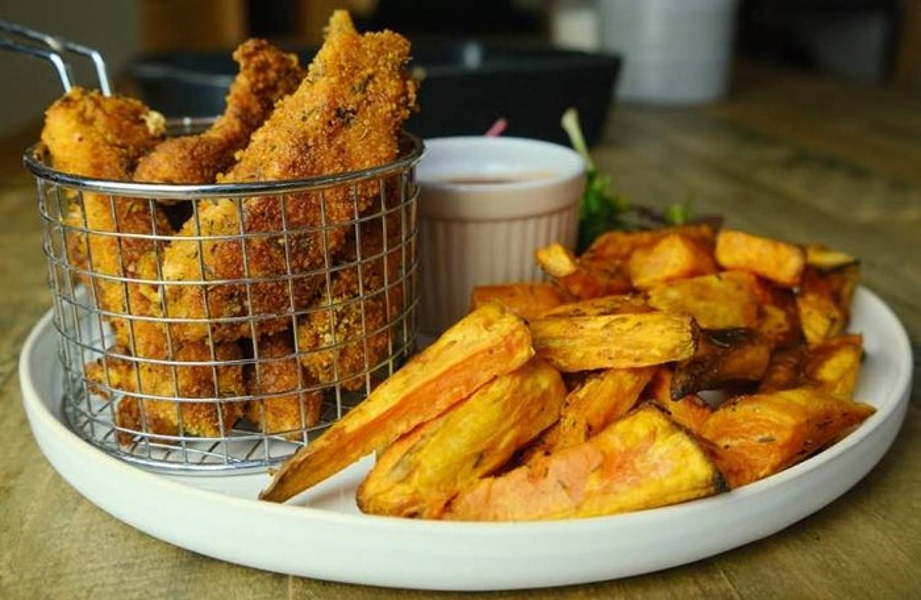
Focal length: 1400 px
The camera sees the wire fry basket at (x=225, y=309) at a depth of 14.5in.
A grasp on the wire fry basket at (x=225, y=309) requires a jaw opening of about 3.8in.
In reality, the white cup in background at (x=490, y=217) is 2.2in wide.
The straight-line distance between the wire fry basket at (x=225, y=309) and the sweet potato fry at (x=597, y=475) is 4.3in.
Looking at the white cup in background at (x=490, y=217) and the sweet potato fry at (x=597, y=475), the camera sits closer to the sweet potato fry.
